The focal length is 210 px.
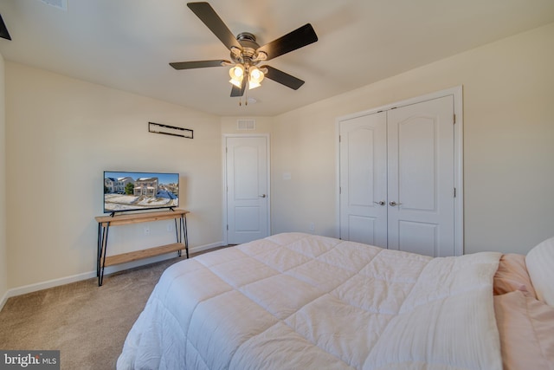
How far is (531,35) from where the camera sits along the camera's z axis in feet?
5.91

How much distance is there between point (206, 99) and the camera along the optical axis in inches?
125

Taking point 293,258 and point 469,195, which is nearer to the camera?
point 293,258

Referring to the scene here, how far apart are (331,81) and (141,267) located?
3.73 m

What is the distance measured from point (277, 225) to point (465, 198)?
2.80 metres

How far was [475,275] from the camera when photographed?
3.00ft

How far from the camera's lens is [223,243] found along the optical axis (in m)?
4.08

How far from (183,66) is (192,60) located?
0.48m

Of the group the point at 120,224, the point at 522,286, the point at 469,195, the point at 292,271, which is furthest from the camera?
the point at 120,224

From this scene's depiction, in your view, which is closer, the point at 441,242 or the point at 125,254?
the point at 441,242

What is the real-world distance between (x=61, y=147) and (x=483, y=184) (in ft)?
15.4

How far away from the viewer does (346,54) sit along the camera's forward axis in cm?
209

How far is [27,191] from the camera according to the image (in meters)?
2.34

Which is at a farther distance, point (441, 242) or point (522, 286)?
point (441, 242)

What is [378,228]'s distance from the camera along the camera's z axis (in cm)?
277

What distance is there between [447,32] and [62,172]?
14.3ft

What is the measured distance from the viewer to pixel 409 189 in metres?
2.51

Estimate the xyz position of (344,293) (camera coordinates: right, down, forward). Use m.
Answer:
(0.35, 0.56, 1.08)

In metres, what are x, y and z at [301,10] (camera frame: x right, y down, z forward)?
(0.19, -1.32, 1.57)

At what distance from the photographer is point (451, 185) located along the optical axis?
7.27 ft

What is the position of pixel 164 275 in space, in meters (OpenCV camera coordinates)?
(-0.74, 0.60, 1.36)

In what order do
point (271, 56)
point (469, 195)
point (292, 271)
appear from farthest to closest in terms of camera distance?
point (469, 195), point (271, 56), point (292, 271)

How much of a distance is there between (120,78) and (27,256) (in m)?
2.33
